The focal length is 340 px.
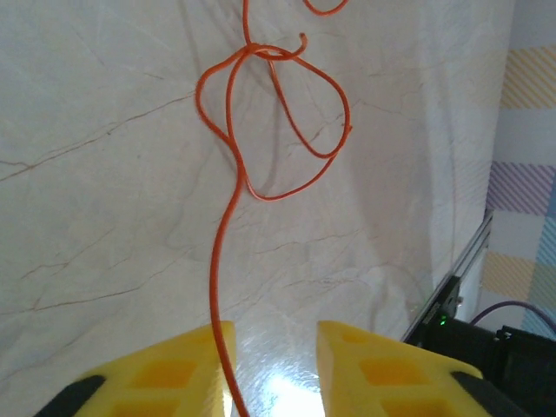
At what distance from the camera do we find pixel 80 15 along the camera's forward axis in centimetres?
8.9

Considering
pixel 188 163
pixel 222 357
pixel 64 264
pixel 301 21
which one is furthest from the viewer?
pixel 301 21

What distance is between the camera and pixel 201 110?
0.122m

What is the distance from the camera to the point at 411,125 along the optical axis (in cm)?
26.4

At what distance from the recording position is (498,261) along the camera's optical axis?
63.4 cm

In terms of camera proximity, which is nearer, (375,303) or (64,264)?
(64,264)

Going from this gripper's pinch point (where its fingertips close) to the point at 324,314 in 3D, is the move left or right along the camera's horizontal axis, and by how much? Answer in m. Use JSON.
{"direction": "right", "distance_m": 0.032}

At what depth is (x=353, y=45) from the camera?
0.184m

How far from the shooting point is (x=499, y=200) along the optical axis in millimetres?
596

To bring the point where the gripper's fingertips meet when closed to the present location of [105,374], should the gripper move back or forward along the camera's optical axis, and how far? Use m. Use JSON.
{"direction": "back", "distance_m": 0.028}

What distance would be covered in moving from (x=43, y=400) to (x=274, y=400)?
12.7cm

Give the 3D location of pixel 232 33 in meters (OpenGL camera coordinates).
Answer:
(-0.015, 0.065, -0.125)

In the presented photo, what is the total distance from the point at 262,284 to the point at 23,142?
0.370 feet

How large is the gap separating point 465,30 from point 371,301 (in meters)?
0.265

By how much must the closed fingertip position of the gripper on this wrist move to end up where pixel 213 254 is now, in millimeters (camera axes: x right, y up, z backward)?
(-24, 18, -42)

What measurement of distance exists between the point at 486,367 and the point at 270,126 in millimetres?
353

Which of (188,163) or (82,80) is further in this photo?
(188,163)

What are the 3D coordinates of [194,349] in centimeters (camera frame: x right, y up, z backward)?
(-1.7, -3.1, -7.4)

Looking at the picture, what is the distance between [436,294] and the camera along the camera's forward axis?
42.1 centimetres

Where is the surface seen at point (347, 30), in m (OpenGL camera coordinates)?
(0.039, 0.094, -0.178)

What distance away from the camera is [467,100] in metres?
0.363

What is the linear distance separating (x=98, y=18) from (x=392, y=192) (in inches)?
8.70

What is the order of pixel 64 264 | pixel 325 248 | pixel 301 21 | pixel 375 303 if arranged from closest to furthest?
pixel 64 264 < pixel 301 21 < pixel 325 248 < pixel 375 303

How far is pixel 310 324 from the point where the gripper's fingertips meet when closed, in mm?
121

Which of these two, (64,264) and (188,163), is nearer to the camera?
(64,264)

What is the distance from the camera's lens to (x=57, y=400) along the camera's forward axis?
0.190 ft

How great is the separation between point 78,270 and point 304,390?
0.560 ft
